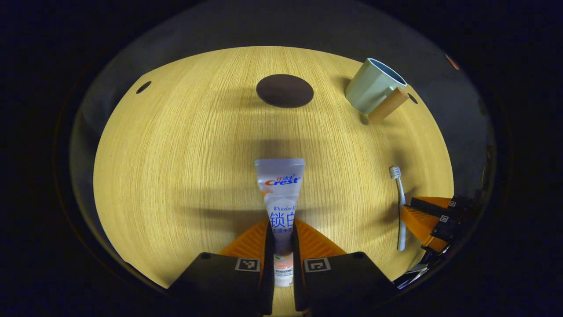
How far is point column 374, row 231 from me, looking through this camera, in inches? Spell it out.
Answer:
Six inches.
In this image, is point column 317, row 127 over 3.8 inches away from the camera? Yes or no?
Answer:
Yes.
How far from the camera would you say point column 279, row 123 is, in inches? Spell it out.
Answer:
Eight inches.
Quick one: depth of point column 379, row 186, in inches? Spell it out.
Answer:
Seven inches.
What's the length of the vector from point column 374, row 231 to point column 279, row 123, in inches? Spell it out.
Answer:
Nine inches.
